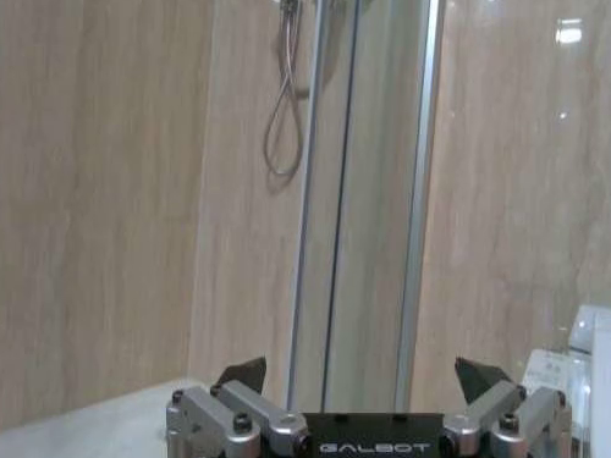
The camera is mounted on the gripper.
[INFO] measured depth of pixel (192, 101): 57.0 inches
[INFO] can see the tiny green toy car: NO
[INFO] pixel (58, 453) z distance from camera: 43.0 inches
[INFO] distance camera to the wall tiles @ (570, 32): 33.9 inches
